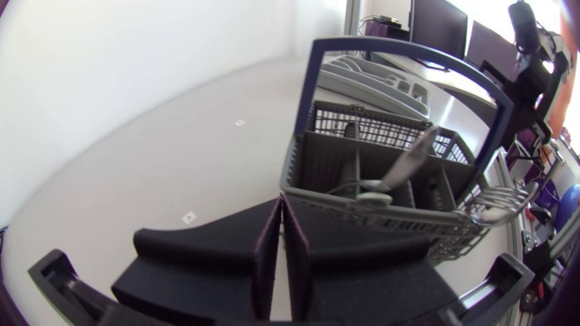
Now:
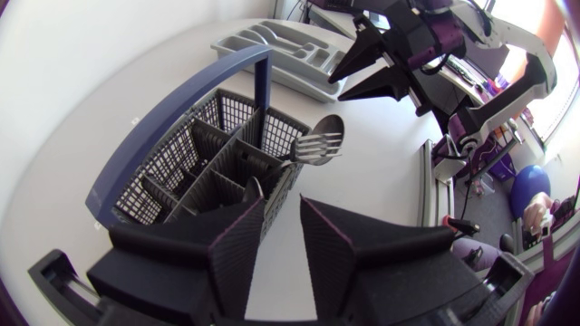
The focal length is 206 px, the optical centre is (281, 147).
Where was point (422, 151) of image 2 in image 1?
[497, 162]
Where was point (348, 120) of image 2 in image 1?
hidden
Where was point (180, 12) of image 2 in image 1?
[265, 40]
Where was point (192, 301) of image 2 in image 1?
on the gripper
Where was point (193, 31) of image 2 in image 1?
[277, 60]
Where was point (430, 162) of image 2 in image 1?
[505, 168]
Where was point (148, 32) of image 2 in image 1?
[236, 52]
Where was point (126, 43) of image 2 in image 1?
[215, 58]
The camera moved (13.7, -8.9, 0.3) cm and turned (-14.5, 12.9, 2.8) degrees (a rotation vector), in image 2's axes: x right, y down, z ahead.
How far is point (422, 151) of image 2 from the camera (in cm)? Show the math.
Same point in image 1: (497, 162)
Lens distortion: too large to triangulate
Estimated depth: about 41.7 cm
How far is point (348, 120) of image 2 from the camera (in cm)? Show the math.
Same point in image 1: hidden, so can't triangulate
Estimated depth: about 45.2 cm
